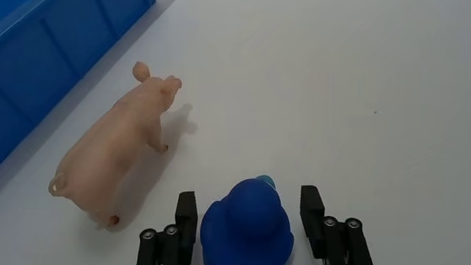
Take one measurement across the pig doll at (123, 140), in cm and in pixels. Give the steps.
Actual span ~ 8.4 cm
Edge pixels: (78, 207), (166, 78)
Span in pixels = sqrt((166 - 78)**2 + (207 - 78)**2) = 156 px
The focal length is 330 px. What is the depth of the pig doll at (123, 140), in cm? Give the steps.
Distance = focal length * actual span / span in pixels = 330 * 8.4 / 156 = 17.8 cm
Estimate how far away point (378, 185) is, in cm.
19.8
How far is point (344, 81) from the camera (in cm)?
24.6
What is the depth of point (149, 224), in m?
0.19
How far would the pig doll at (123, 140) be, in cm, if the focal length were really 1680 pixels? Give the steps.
Distance = focal length * actual span / span in pixels = 1680 * 8.4 / 156 = 90.5 cm
